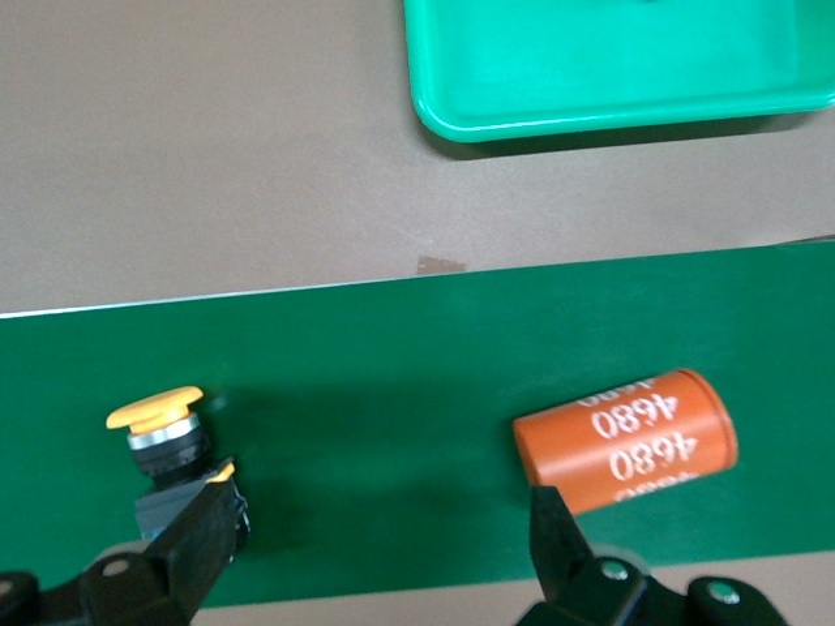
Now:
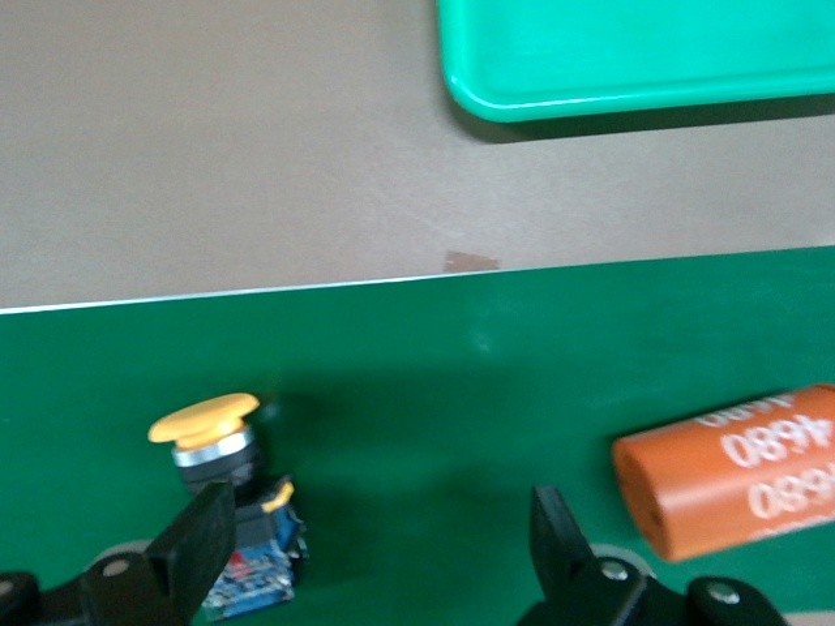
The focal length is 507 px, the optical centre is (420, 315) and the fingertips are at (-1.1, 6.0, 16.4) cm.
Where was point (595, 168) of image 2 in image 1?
[549, 182]
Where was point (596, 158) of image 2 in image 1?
[550, 172]
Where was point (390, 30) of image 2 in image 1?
[366, 60]
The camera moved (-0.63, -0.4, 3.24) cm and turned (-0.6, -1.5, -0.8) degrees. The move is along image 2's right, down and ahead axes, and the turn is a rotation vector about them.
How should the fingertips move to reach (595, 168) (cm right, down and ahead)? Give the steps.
Same point in image 1: (549, 182)
Lens distortion: small
With the camera's turn undone = (549, 182) rotated by (0.6, 1.5, 0.8) degrees = (566, 177)
Disparity in x = 566 - 595 = -29 px
Pixels from centre = 566 - 420 = 146 px
Depth = (focal length * move right - pixels from centre * move ahead) / disparity = (507 * (-0.63) - 146 * 3.24) / (-29) = (-319.41 - 473.04) / (-29) = -792.45 / (-29) = 27.3 cm
Right of the camera = (x - centre x) * depth / focal length = (595 - 420) * 27.3 / 507 = 9.4 cm
Down from the camera = (y - centre y) * depth / focal length = (168 - 315) * 27.3 / 507 = -7.9 cm
From the fingertips = (right, down, depth) - fingertips = (9.4, -7.9, 27.3) - (-1.1, 6.0, 16.4) = (10.5, -13.9, 10.9) cm
Between the fingers? no
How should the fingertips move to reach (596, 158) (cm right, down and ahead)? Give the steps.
Same point in image 1: (550, 172)
Lens distortion: small
With the camera's turn undone = (550, 172) rotated by (0.6, 1.5, 0.8) degrees = (567, 167)
Disparity in x = 567 - 596 = -29 px
Pixels from centre = 567 - 420 = 147 px
Depth = (focal length * move right - pixels from centre * move ahead) / disparity = (507 * (-0.63) - 147 * 3.24) / (-29) = (-319.41 - 476.28) / (-29) = -795.69 / (-29) = 27.4 cm
Right of the camera = (x - centre x) * depth / focal length = (596 - 420) * 27.4 / 507 = 9.5 cm
Down from the camera = (y - centre y) * depth / focal length = (158 - 315) * 27.4 / 507 = -8.5 cm
From the fingertips = (right, down, depth) - fingertips = (9.5, -8.5, 27.4) - (-1.1, 6.0, 16.4) = (10.6, -14.5, 11.0) cm
Between the fingers? no
